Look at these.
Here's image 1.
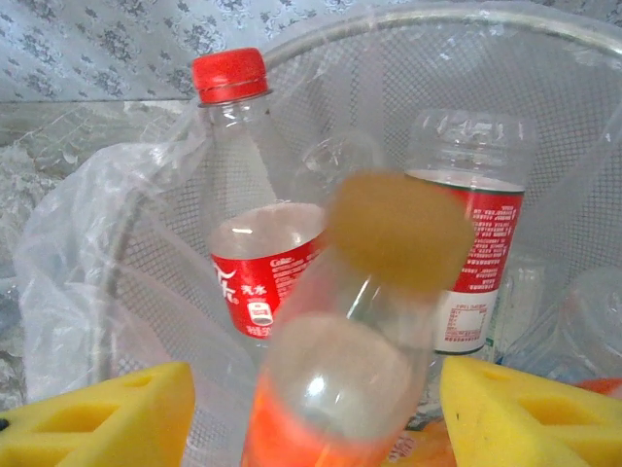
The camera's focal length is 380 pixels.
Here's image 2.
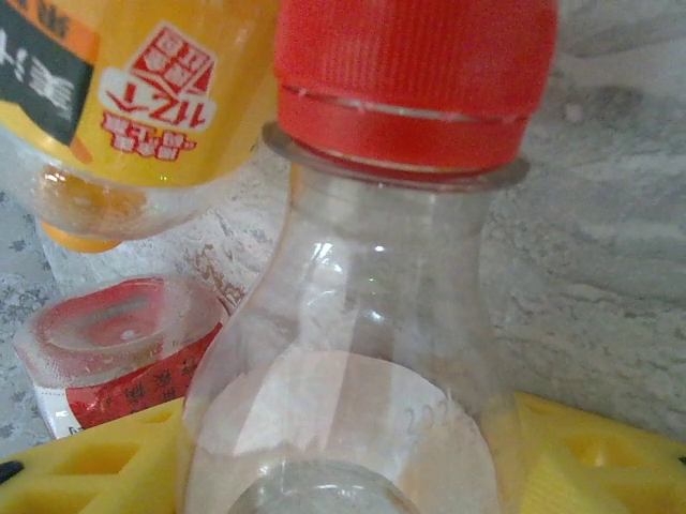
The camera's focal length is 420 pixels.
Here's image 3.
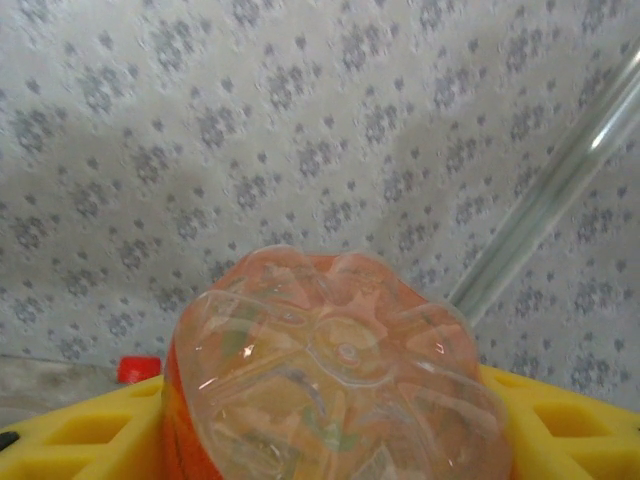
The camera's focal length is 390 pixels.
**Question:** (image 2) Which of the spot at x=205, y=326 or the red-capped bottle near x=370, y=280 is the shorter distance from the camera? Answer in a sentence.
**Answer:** When the spot at x=205, y=326 and the red-capped bottle near x=370, y=280 are compared by distance to the camera, the closer is the red-capped bottle near x=370, y=280.

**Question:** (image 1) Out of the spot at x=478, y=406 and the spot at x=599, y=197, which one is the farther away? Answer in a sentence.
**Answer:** In terms of distance to the camera, between the spot at x=478, y=406 and the spot at x=599, y=197 the larger belongs to the spot at x=599, y=197.

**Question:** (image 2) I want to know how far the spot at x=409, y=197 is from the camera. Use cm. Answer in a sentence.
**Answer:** Along the camera's viewing axis, the spot at x=409, y=197 is 6 centimeters out.

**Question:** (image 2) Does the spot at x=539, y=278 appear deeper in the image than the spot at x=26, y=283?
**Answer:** no

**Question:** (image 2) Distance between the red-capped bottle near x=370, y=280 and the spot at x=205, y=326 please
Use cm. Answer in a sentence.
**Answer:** As the crow flies, the red-capped bottle near x=370, y=280 to the spot at x=205, y=326 is 10 centimeters.

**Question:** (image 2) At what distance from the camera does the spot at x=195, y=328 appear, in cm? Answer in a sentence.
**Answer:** The distance between the lens and the spot at x=195, y=328 is 15 centimeters.

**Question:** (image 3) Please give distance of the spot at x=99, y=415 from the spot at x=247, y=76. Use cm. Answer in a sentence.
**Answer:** The direct distance between the spot at x=99, y=415 and the spot at x=247, y=76 works out to 39 centimeters.

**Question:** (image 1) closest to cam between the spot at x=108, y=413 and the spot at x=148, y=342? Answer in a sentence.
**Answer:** Checking the spot at x=108, y=413 against the spot at x=148, y=342, the one with less depth is the spot at x=108, y=413.

